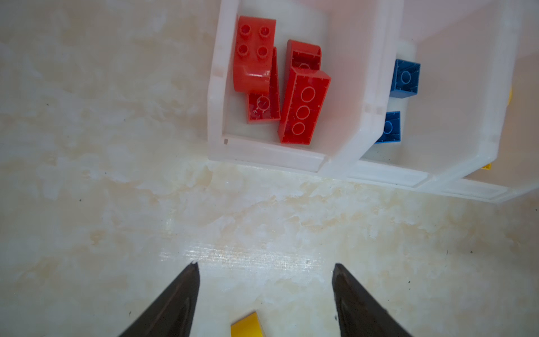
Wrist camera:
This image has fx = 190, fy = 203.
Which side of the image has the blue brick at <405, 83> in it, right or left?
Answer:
right
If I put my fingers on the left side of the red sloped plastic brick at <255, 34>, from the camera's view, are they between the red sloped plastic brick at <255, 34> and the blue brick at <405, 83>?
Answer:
no
